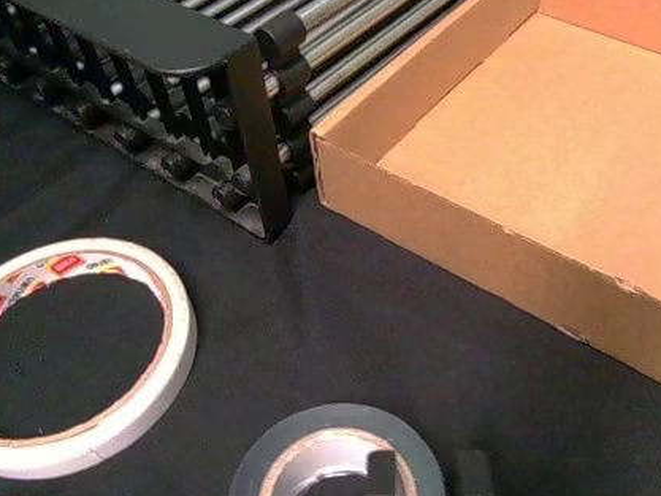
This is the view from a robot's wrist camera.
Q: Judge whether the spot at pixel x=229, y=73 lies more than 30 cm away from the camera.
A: no
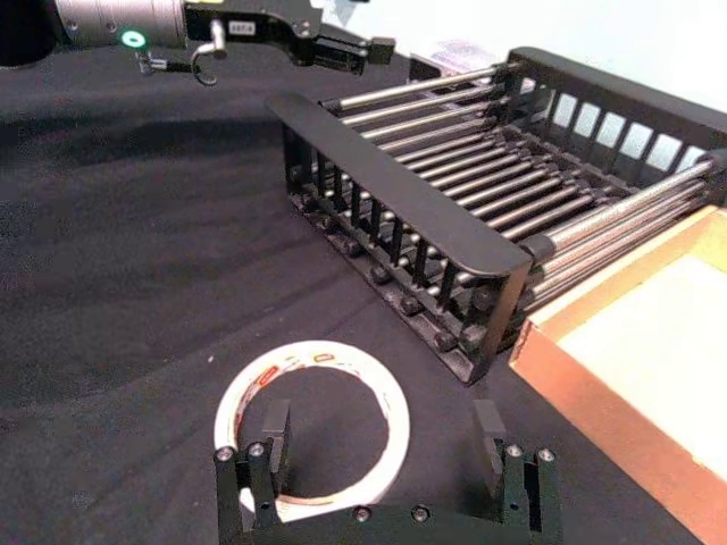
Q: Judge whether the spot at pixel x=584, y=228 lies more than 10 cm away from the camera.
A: yes
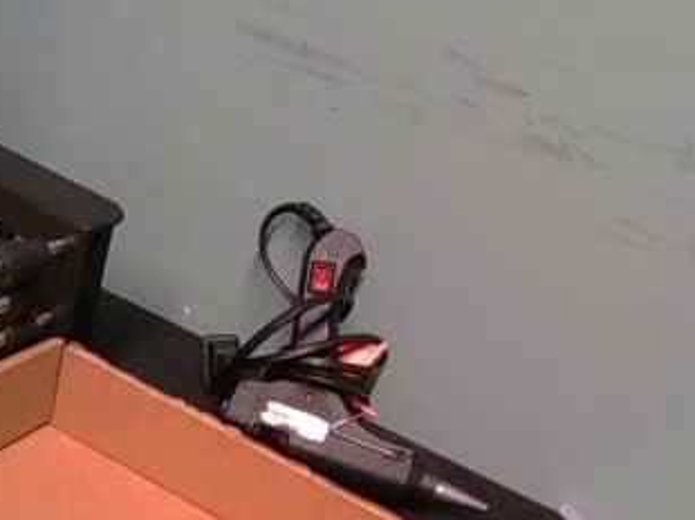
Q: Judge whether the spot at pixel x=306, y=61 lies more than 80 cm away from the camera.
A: no
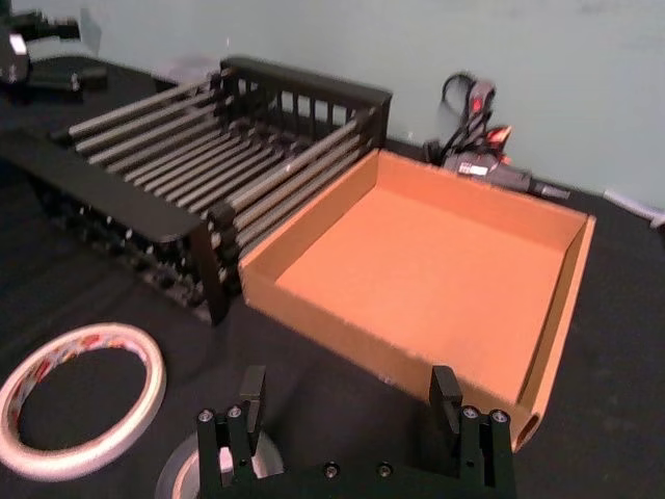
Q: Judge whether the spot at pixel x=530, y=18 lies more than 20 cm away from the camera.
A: yes
